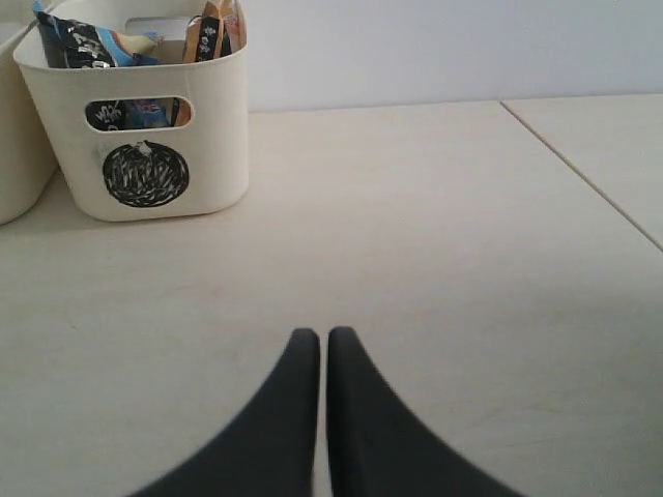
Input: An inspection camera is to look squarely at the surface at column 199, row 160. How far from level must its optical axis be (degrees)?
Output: 6
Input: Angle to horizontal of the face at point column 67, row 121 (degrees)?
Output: 84
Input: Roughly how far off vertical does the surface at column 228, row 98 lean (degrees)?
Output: 8
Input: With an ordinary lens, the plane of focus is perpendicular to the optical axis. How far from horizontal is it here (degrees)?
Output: 52
